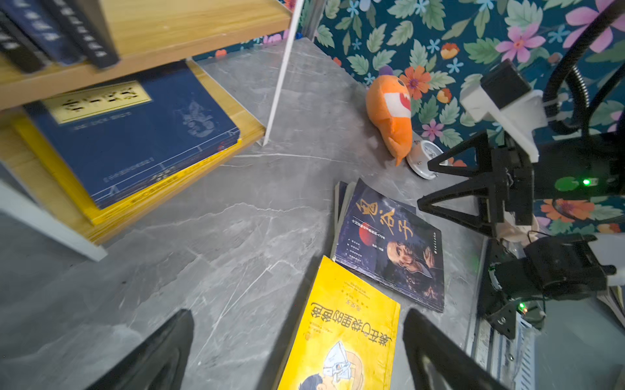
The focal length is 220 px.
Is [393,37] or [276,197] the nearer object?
[276,197]

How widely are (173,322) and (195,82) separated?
330mm

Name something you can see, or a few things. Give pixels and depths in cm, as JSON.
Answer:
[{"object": "pale yellow label", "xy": [98, 102], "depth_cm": 24.7}]

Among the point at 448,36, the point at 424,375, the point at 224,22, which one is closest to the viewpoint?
the point at 424,375

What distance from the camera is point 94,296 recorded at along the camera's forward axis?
24.0 centimetres

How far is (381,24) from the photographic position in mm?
610

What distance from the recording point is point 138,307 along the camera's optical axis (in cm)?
24.8

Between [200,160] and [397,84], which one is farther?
[397,84]

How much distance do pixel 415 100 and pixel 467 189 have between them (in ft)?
1.775

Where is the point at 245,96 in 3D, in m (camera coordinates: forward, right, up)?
(0.473, -0.118, 0.206)

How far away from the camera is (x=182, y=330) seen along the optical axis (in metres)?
0.084

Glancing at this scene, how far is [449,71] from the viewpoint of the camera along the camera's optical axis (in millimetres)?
577

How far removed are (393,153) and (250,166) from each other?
32.4 cm

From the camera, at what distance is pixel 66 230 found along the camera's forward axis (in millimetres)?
188

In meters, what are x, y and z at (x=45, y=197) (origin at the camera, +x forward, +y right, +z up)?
(0.236, -0.276, 0.000)

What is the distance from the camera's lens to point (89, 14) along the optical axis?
116 mm

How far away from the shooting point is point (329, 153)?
477mm

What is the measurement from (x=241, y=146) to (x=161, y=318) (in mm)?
242
